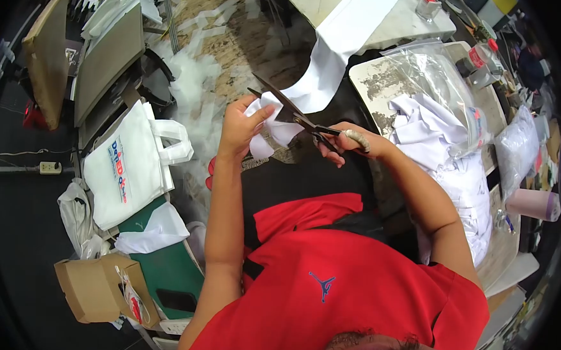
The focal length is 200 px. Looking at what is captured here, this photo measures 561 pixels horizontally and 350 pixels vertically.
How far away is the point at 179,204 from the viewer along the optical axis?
1387mm

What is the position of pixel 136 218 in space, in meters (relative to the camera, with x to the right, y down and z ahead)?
(-0.469, 0.142, 0.511)

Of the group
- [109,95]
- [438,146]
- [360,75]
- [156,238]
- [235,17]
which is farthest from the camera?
[235,17]

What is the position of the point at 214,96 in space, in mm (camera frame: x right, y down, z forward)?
(-476, -574, 1296)

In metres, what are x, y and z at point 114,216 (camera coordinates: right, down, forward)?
(-0.551, 0.138, 0.477)

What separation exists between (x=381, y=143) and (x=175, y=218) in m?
0.538

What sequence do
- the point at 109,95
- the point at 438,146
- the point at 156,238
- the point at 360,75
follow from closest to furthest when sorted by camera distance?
the point at 438,146
the point at 360,75
the point at 156,238
the point at 109,95

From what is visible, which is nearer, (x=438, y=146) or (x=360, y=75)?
(x=438, y=146)

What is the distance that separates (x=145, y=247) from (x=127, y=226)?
0.121 metres

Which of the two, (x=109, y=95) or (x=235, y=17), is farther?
(x=235, y=17)

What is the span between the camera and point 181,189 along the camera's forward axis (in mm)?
1295

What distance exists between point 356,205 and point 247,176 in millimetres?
363

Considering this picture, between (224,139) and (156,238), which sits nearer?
(224,139)

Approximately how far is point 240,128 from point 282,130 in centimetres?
9.8

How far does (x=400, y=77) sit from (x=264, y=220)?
51.0cm

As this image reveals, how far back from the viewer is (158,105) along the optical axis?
1112 mm

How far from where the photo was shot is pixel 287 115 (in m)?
0.336

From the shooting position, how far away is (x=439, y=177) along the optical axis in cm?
33.6

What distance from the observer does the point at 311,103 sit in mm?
496

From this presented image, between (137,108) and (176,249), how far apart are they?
43.6 centimetres

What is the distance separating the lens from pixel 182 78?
1330 mm

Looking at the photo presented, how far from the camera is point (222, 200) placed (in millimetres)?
360

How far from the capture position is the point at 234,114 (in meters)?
0.324
